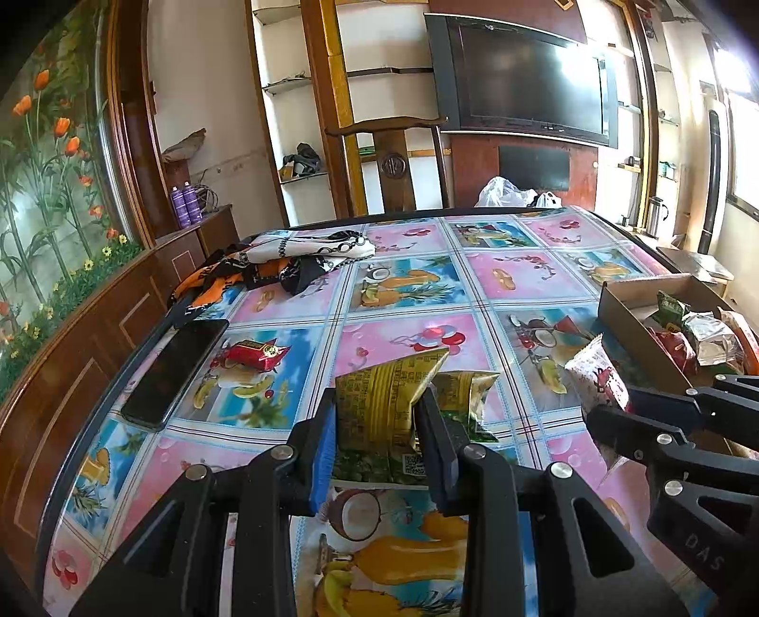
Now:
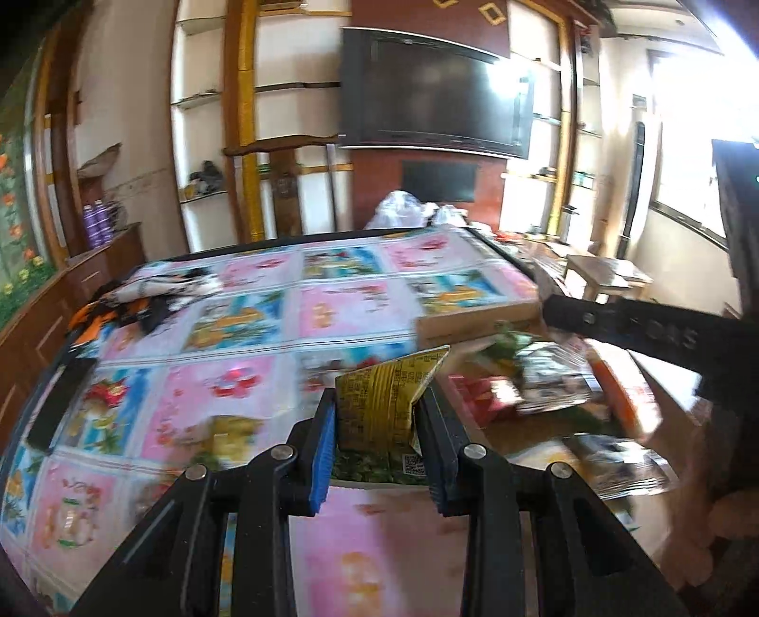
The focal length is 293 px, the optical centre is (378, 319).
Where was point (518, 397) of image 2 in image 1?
[694, 352]
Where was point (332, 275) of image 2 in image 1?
[491, 245]
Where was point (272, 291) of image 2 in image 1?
[435, 256]
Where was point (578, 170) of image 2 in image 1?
[661, 160]
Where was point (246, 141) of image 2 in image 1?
[344, 124]
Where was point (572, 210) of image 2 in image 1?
[658, 202]
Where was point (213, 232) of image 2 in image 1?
[312, 213]
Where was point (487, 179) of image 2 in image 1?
[579, 167]
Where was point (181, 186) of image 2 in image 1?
[278, 168]
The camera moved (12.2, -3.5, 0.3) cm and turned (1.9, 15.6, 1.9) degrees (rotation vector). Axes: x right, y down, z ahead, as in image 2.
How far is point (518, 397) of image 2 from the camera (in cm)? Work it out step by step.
Match in image 1: (694, 352)
Lens distortion: too large to triangulate
Depth ≈ 19.7 cm
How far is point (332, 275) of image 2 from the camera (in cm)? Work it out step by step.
Match in image 1: (491, 245)
Lens distortion: too large to triangulate
Depth ≈ 44.2 cm
